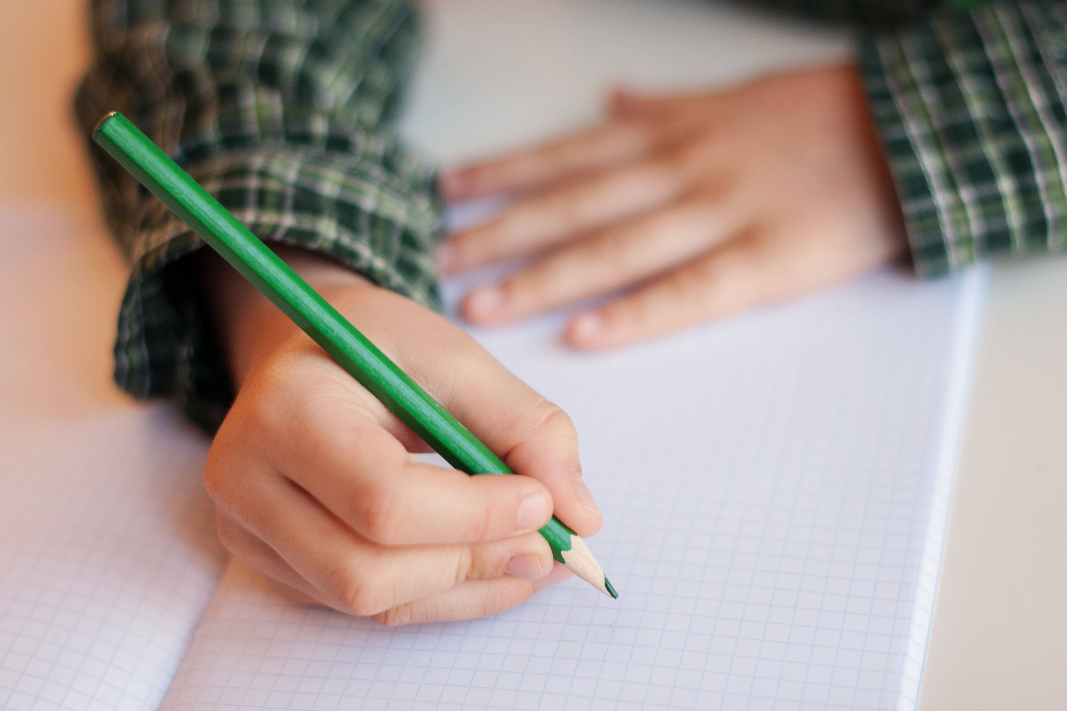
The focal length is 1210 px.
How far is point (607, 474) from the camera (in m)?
0.33
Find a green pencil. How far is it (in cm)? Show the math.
Location: (323, 321)
Edges: (101, 121), (614, 589)
Apparent size = sqrt((614 - 101)^2 + (589 - 121)^2) = 694 px
True size ≈ 15.5 cm
Depth = focal length * true size / apparent size = 1210 * 15.5 / 694 = 27.0 cm
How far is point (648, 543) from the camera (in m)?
0.31
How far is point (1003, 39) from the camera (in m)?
0.40
